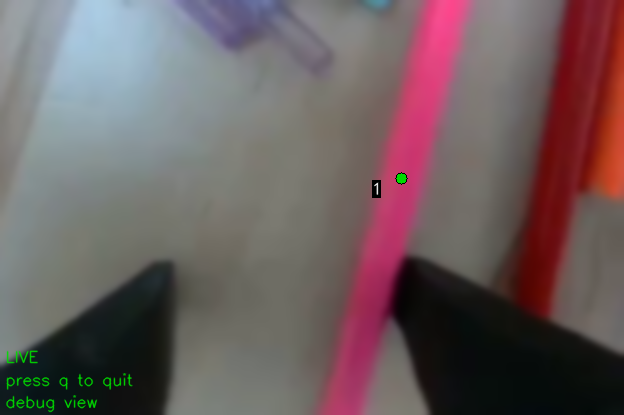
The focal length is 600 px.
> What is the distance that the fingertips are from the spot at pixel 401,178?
0.030 metres
